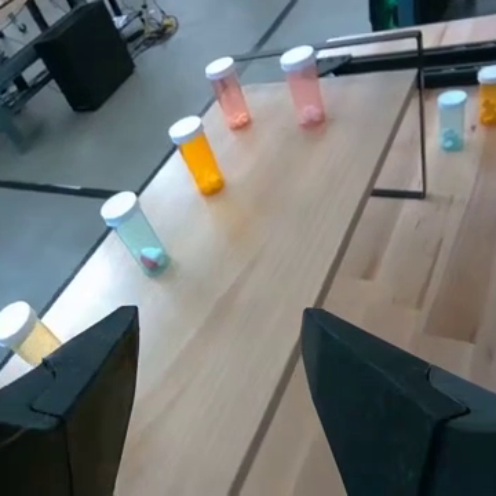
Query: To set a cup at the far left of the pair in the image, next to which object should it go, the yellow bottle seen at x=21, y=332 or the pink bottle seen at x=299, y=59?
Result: The yellow bottle
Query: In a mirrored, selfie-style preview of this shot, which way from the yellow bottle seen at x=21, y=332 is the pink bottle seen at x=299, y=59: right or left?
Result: Left
